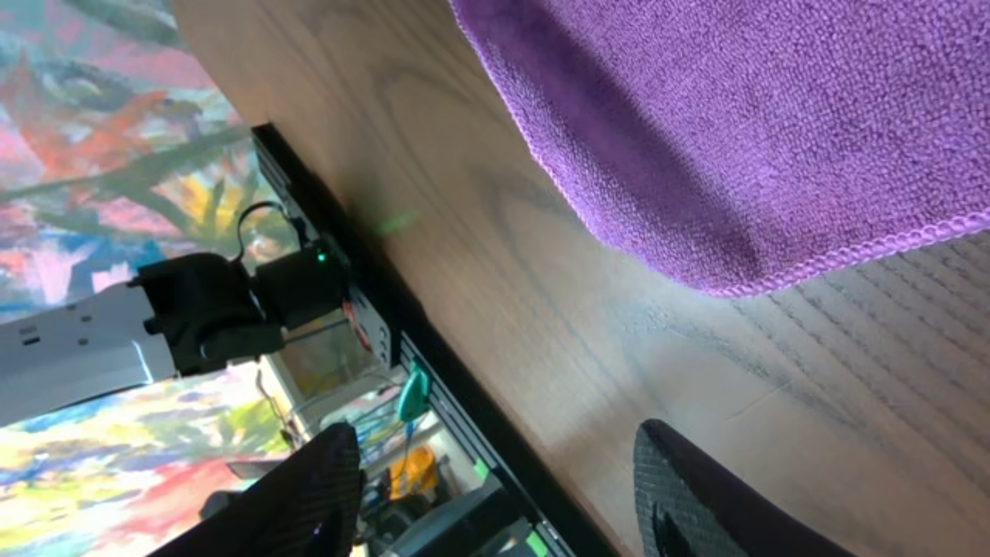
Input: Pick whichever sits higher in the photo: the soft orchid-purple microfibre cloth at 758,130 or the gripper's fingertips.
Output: In the photo, the soft orchid-purple microfibre cloth at 758,130 appears higher than the gripper's fingertips.
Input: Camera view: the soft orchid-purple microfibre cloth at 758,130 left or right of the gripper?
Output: I'd say right.
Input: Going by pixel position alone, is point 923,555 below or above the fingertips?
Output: Point 923,555 appears below the fingertips in the image.
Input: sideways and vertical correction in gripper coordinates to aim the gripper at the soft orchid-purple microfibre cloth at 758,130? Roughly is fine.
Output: The gripper should go 7 centimetres right and 5 centimetres up.
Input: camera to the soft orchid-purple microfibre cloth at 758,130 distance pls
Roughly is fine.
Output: Around 14 centimetres.
